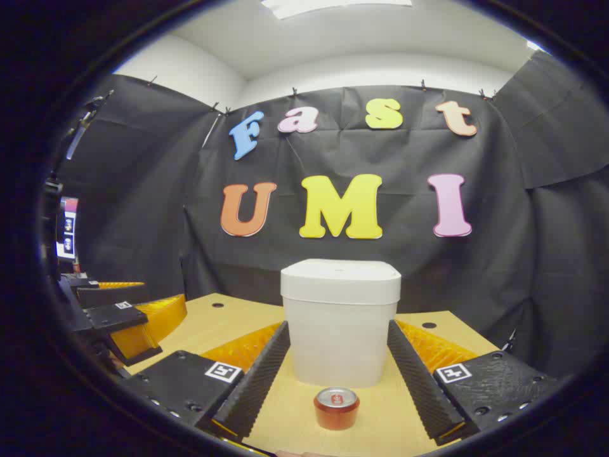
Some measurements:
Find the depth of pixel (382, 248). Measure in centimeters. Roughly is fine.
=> 76 cm
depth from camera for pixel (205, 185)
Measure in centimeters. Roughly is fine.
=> 109 cm
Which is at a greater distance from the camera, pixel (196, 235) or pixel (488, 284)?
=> pixel (196, 235)
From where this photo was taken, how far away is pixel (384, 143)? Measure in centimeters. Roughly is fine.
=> 82 cm
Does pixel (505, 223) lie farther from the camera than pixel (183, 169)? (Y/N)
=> N
